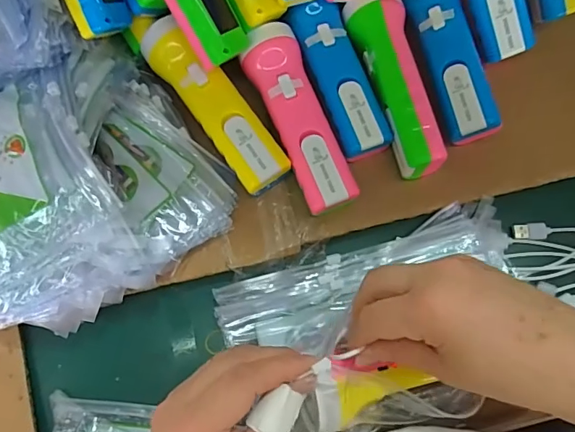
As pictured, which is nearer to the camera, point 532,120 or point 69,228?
point 69,228

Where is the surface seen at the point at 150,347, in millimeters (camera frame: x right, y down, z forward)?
(-119, 114, 398)

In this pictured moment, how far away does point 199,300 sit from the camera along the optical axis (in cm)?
39.7

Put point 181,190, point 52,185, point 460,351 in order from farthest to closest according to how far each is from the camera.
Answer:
1. point 181,190
2. point 52,185
3. point 460,351

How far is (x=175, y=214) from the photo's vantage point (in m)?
0.365

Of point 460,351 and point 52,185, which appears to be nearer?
point 460,351

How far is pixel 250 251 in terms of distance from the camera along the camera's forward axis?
0.383m

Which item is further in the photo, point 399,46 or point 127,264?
point 399,46

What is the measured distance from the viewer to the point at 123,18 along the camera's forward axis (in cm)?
37.2

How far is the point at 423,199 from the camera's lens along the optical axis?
395mm

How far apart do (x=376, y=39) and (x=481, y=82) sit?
93mm

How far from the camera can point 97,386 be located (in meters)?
0.390

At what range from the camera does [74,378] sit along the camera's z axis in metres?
0.388

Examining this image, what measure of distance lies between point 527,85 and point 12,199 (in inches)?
17.02

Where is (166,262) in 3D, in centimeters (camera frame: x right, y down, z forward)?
(-9.5, 3.6, 36.1)

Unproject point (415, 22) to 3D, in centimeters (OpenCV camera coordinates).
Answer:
(11.2, -17.0, 40.3)

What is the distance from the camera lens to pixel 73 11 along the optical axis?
13.71 inches

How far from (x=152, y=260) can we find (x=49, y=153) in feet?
0.348

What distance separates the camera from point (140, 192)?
0.361 metres

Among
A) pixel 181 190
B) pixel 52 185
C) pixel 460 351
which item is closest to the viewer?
pixel 460 351

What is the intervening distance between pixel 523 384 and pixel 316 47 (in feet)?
0.977

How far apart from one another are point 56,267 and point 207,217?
0.116 meters

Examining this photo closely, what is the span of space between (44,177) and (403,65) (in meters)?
0.292
